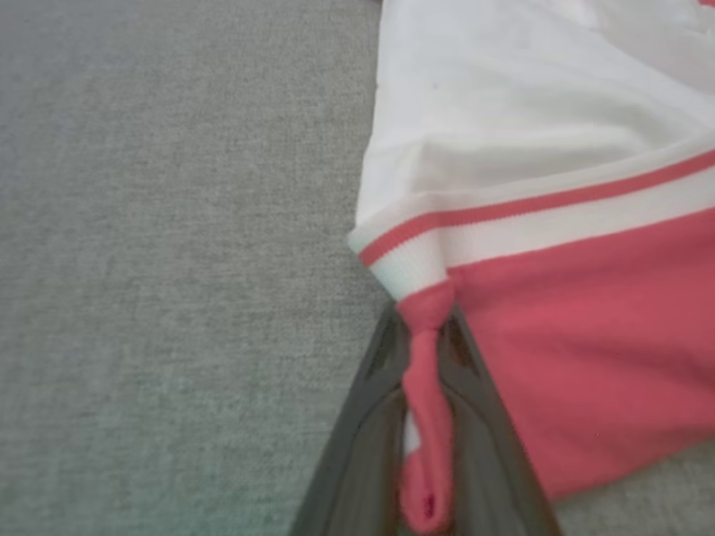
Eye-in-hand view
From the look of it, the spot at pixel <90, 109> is 14.9 centimetres from the camera.
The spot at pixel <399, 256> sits 9.1 centimetres from the camera.
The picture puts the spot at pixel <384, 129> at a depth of 11.3 centimetres.
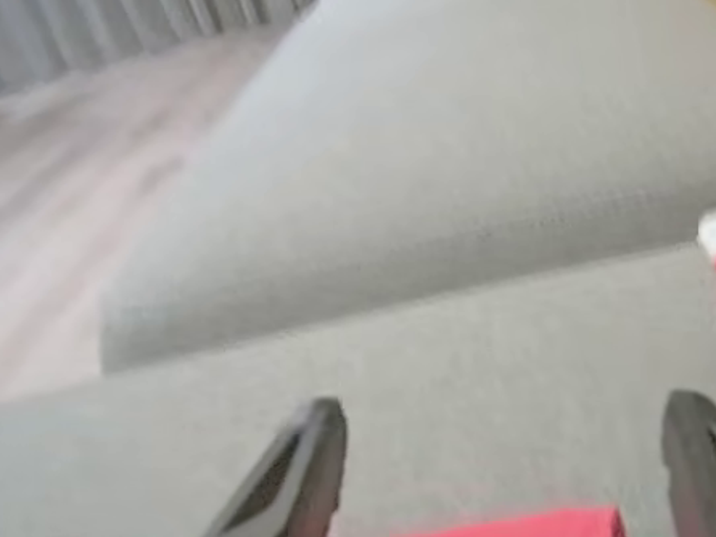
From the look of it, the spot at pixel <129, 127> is 259.7 centimetres from the camera.
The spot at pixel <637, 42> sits 65.3 centimetres from the camera.
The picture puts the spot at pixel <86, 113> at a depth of 296.1 centimetres.
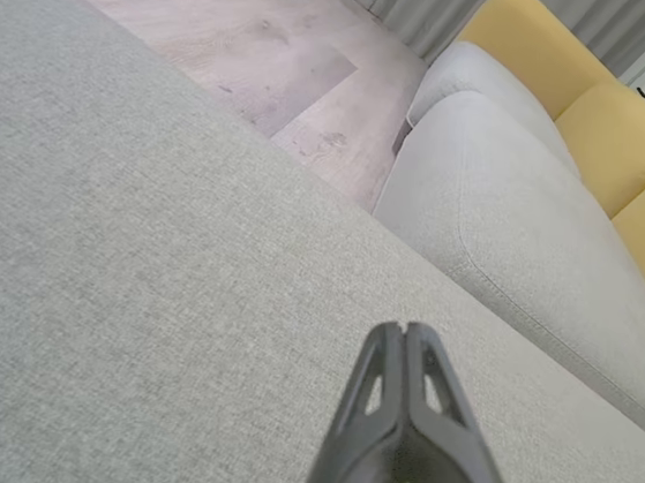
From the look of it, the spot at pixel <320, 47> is 216.4 centimetres from the camera.
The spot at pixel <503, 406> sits 30.0 centimetres from the camera.
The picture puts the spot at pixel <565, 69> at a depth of 255.1 centimetres.
